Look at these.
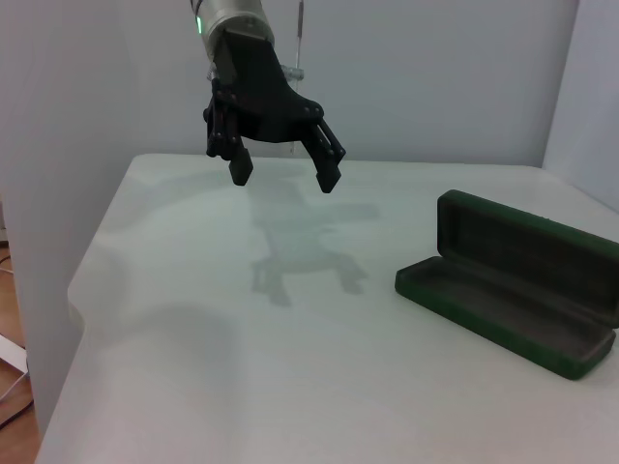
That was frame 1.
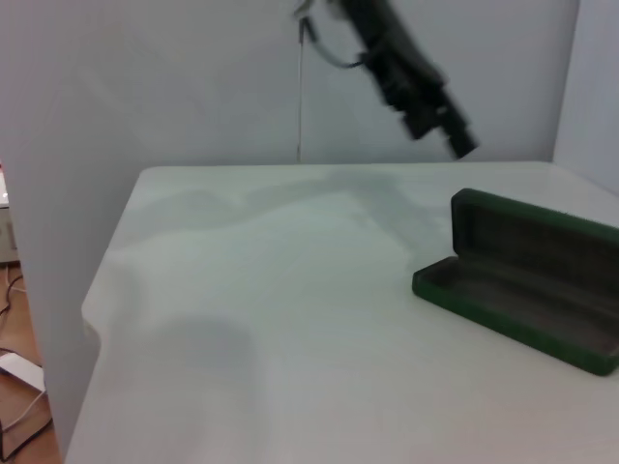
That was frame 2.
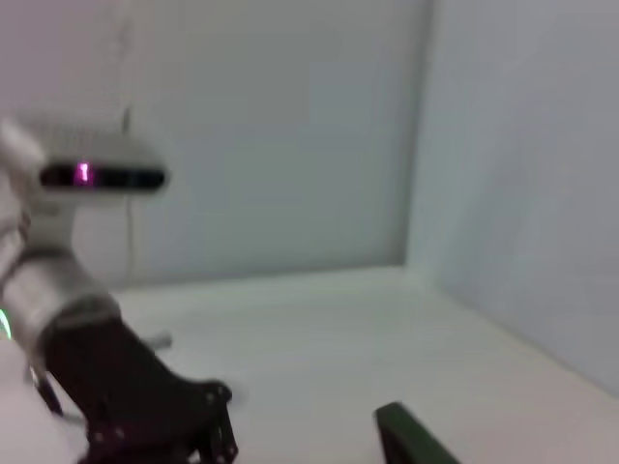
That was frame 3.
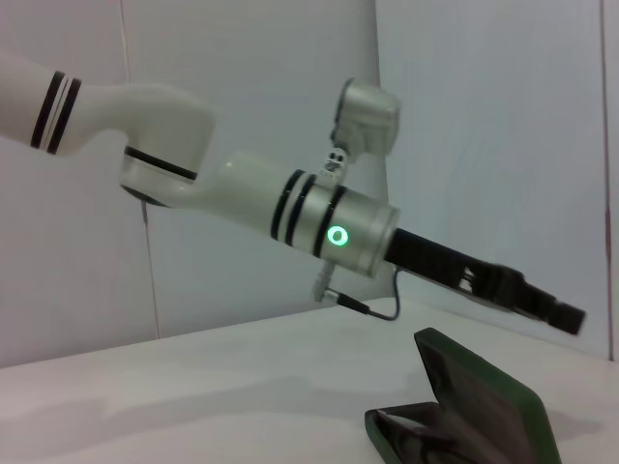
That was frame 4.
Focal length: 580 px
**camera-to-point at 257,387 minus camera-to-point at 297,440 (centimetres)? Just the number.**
11.5

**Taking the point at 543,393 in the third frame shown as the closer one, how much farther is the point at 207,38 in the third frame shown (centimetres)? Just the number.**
13.3

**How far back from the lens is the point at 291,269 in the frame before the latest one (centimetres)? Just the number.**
84.0

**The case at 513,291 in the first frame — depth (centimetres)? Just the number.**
53.8

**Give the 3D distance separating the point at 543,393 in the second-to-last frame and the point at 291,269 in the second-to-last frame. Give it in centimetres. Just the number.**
39.2

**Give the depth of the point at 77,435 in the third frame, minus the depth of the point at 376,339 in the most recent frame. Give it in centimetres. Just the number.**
-26.6

